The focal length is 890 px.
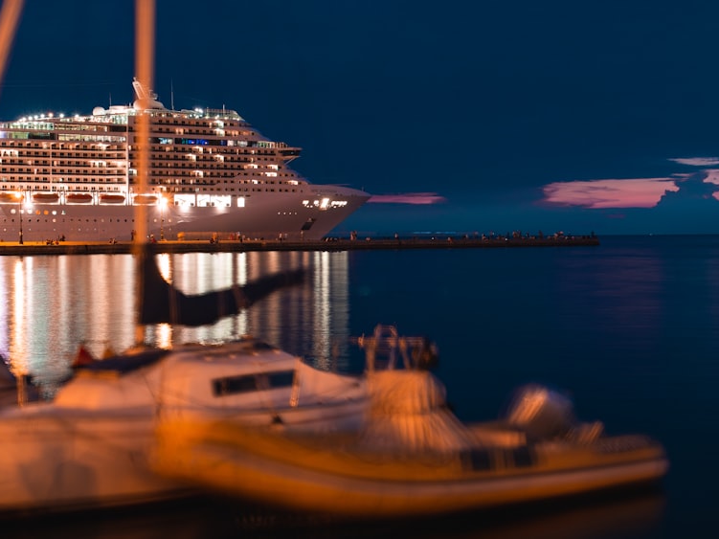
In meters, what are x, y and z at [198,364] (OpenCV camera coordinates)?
(-1.93, 1.14, 10.68)

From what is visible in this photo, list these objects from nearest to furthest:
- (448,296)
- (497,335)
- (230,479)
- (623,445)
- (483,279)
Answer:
(230,479) → (623,445) → (497,335) → (448,296) → (483,279)

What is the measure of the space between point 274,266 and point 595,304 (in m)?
26.9

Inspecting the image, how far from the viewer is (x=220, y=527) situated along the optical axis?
9.85 m

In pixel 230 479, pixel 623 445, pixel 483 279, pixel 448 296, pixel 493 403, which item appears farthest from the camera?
pixel 483 279

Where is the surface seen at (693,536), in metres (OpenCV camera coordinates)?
(3.86, 3.09, 10.36)

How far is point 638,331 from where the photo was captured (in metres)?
30.2

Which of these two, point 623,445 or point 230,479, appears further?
point 623,445

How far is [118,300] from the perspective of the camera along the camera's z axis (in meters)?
38.2

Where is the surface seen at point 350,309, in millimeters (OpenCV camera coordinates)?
(-358, 1664, 36905)

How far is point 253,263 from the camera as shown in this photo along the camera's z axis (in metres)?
65.0

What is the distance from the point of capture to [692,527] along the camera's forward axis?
34.8 ft

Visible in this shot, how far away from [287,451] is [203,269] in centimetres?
5129

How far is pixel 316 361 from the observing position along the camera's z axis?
22441 millimetres

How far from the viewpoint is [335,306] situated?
37.8 meters

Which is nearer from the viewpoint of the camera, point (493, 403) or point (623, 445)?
point (623, 445)

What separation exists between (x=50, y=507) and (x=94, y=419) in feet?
3.48

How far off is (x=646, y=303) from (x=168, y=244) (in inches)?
1900

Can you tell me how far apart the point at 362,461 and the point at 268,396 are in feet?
6.20

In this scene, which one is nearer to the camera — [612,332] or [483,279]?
[612,332]

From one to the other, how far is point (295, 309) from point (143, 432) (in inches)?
1026

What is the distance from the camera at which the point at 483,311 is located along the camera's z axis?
37.6 m

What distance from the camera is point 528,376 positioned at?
21.4m
